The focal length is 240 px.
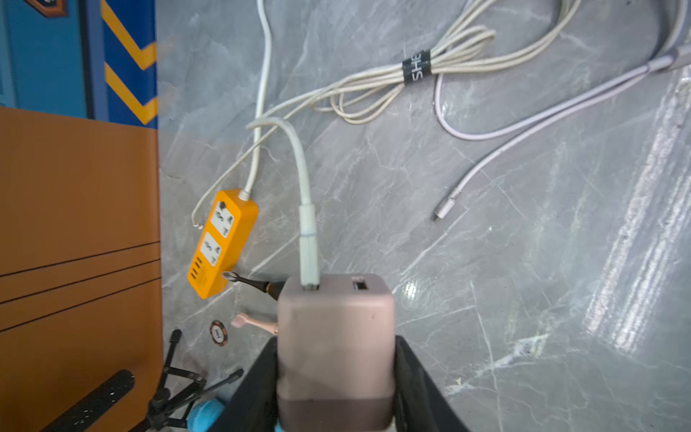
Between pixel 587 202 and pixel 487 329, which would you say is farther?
pixel 487 329

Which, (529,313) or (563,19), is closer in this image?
(563,19)

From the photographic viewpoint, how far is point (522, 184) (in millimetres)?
187

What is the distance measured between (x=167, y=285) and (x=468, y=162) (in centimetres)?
52.5

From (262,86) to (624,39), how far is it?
0.288 m

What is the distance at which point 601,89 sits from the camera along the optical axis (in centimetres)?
15.8

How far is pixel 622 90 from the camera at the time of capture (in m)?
0.157

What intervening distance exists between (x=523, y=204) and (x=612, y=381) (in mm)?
134

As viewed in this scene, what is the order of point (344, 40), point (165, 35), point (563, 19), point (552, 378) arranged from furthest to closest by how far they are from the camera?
point (165, 35) → point (344, 40) → point (552, 378) → point (563, 19)

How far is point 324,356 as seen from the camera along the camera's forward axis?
0.078 meters

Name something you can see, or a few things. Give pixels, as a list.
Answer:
- cable (308, 239)

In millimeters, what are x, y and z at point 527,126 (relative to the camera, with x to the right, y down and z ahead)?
(143, -60, 182)

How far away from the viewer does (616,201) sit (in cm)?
16.4

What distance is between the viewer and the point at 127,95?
399 millimetres

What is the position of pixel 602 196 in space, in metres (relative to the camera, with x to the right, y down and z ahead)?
(0.183, -0.010, 0.167)

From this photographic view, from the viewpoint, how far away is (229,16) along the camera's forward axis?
30.6cm

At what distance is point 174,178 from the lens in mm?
404

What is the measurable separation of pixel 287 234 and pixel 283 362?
231 mm
